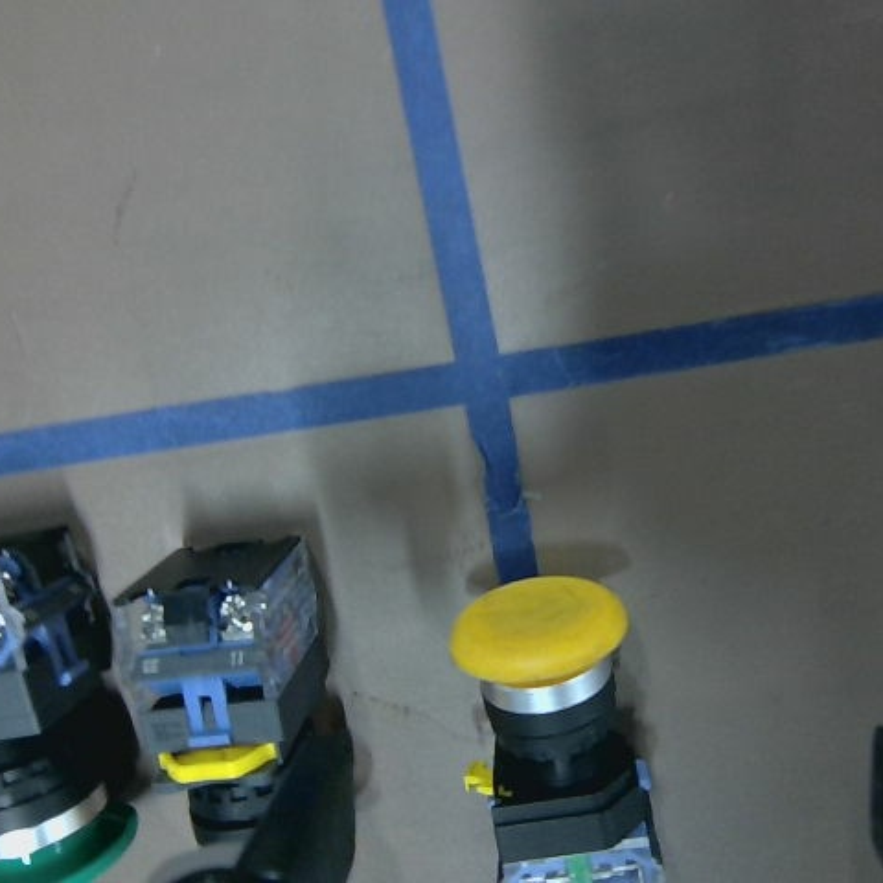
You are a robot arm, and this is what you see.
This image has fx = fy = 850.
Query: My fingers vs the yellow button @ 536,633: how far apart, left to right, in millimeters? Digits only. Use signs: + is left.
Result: +13
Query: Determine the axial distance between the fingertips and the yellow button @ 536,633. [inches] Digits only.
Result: 0.7
